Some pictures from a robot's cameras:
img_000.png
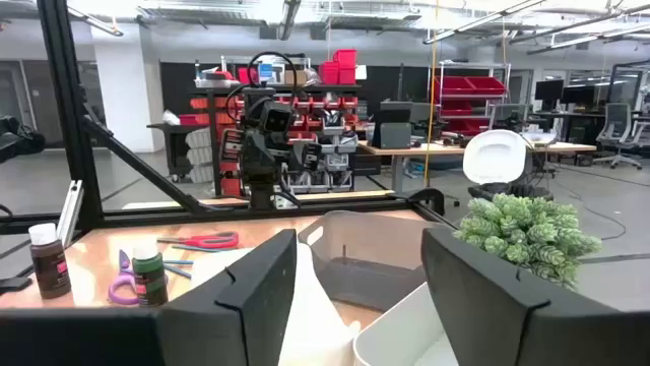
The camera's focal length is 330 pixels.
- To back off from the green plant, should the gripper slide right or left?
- left
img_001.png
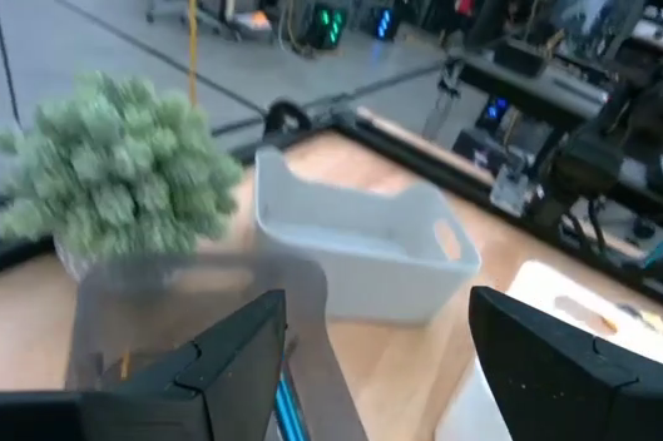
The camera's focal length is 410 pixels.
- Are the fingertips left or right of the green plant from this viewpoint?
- right
